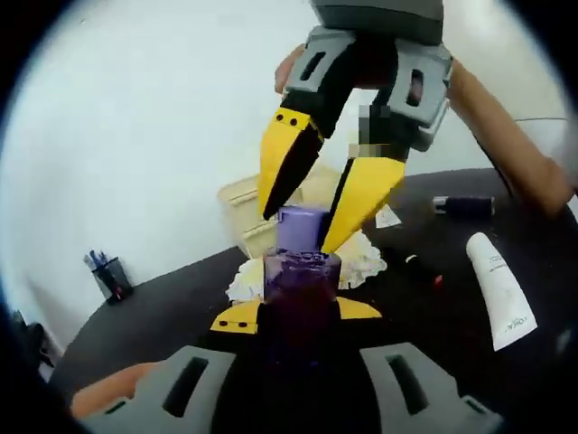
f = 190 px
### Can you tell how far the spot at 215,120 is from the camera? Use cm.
46.8 centimetres

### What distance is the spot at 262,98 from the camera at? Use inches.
20.6 inches

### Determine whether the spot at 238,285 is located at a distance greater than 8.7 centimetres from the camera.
yes

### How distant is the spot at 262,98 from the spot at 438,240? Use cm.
59.8 centimetres

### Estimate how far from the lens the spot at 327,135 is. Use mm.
96 millimetres

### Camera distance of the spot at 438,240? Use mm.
190 millimetres

